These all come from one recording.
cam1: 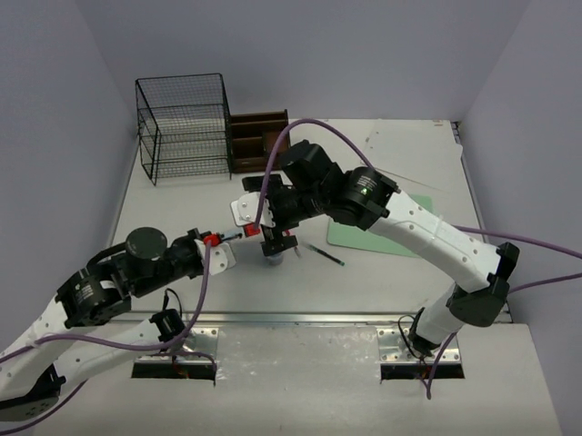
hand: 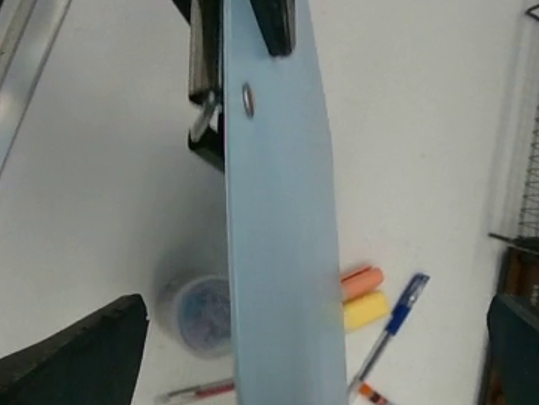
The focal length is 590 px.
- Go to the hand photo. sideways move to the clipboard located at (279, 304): 7 mm left.
